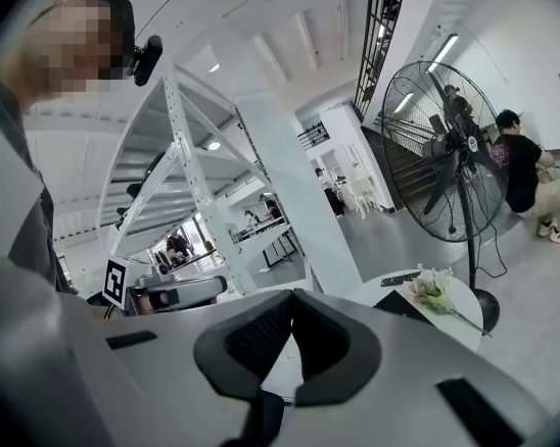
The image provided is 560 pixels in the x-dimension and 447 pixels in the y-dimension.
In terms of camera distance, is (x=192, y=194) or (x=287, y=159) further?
(x=287, y=159)

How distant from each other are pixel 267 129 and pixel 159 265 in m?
0.796

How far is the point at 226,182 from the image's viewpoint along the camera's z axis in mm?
1010

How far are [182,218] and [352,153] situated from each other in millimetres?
3325

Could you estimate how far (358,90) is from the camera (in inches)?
149.54

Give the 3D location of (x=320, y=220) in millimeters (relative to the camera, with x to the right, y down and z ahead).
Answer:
(211, -13, 787)

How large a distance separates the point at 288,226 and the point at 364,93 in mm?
5822

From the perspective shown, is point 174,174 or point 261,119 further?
point 261,119

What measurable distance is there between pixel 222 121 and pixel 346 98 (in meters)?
6.325

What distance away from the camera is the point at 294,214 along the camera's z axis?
0.806 metres

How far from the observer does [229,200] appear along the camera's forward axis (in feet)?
21.421

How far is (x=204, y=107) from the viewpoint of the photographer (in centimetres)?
74.8

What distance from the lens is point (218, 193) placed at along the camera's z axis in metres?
1.114

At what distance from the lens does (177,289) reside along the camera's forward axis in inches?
6.70

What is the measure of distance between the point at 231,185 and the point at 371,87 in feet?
17.758

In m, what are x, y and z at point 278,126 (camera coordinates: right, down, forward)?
(-0.017, -0.522, 0.736)

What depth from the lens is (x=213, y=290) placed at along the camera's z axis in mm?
189

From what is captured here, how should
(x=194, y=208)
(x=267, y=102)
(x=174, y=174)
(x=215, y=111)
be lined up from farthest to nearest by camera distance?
(x=194, y=208), (x=215, y=111), (x=267, y=102), (x=174, y=174)

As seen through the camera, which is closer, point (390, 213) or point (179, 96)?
point (179, 96)

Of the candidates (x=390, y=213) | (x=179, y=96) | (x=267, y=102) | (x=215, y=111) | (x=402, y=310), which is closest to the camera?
(x=402, y=310)

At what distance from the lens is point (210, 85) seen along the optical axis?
0.629 m

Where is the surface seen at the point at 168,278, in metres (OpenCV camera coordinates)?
(-0.189, 0.093, 0.227)

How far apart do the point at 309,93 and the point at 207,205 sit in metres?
6.941
